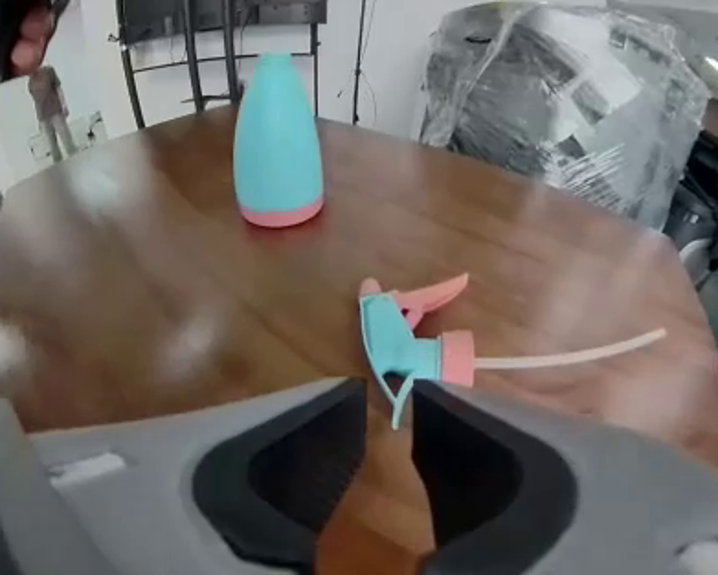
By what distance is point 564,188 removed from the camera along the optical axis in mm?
438

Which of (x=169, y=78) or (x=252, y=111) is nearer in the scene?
(x=252, y=111)

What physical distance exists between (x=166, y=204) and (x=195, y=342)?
195 mm

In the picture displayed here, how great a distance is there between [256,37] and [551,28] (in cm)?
149.9

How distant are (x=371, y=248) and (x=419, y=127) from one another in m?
1.50

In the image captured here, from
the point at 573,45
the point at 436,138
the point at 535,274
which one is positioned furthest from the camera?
the point at 436,138

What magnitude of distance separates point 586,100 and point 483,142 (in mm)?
226

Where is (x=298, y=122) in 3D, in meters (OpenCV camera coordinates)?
(-0.050, -0.125, 0.189)

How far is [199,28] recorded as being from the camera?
3.020 ft

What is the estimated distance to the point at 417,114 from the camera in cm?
142.2

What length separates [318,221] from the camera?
25.3 cm

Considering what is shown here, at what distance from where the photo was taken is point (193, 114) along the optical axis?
0.54m

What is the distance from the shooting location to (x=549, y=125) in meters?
0.37

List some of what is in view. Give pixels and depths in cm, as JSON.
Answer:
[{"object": "bottle", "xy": [276, 144], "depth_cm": 19.2}]

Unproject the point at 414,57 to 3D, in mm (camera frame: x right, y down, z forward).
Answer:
(294, -1307, 1232)

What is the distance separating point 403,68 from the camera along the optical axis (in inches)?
50.36

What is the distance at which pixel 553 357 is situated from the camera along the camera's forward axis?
0.16 m

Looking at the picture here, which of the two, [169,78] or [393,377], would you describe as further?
[169,78]
